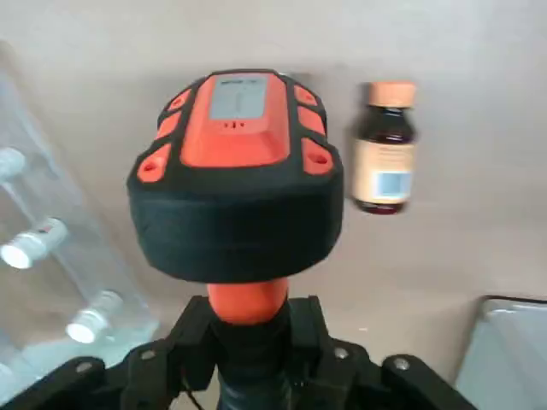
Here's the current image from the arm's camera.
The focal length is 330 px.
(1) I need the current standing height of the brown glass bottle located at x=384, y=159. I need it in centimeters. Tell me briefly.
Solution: Its top is 4.2 centimeters up.
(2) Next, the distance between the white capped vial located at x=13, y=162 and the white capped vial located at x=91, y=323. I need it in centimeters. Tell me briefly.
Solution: The distance is about 19.0 centimeters.
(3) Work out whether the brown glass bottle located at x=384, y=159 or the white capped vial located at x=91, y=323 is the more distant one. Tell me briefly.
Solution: I think the white capped vial.
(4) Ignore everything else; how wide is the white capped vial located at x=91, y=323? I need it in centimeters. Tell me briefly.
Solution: I'd estimate 3.5 centimeters.
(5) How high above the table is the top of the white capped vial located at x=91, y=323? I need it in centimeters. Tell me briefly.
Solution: Its top is 5.2 centimeters up.
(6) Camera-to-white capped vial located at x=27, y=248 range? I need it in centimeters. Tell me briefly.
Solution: 32.9 centimeters, roughly.
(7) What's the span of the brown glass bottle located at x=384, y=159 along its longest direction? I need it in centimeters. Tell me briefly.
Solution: Around 9.8 centimeters long.
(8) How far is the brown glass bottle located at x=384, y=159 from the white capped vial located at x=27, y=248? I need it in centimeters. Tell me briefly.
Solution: ~34.9 centimeters
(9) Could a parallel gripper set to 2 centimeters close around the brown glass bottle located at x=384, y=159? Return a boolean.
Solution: False
